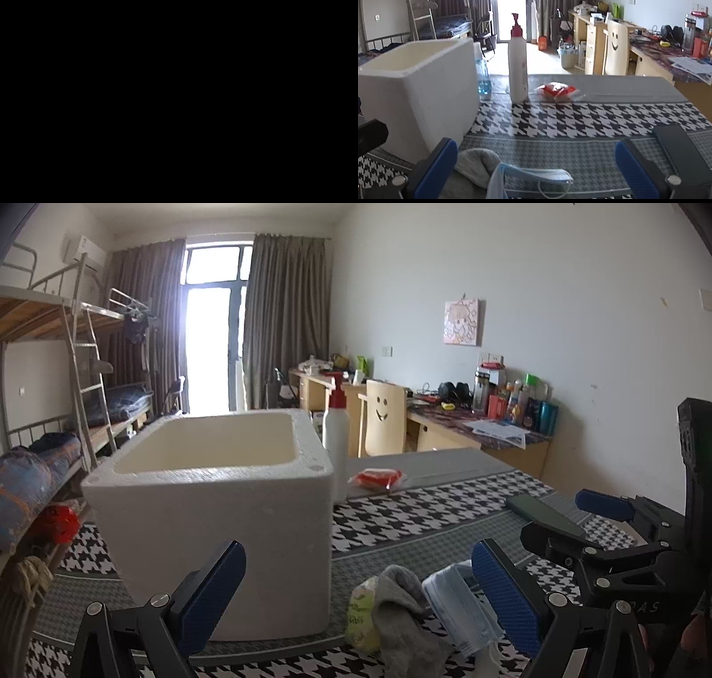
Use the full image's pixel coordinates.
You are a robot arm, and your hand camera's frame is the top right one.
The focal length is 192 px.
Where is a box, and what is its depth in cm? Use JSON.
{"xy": [417, 91], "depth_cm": 19.4}
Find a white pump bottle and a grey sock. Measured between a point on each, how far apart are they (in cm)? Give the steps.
White pump bottle: at (517, 69), depth ≈ 40.3 cm
Grey sock: at (464, 191), depth ≈ 19.2 cm
Gap across the image ≈ 16.7 cm
Depth gap = 40.3 − 19.2 = 21.1 cm
Total distance = √(gap across the image² + depth gap²) = √(16.7² + 21.1²) = 26.9 cm
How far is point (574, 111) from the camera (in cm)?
40.3
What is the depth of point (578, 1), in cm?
348.4
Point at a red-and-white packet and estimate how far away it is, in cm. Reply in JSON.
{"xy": [557, 91], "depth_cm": 43.7}
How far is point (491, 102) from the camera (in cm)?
44.0
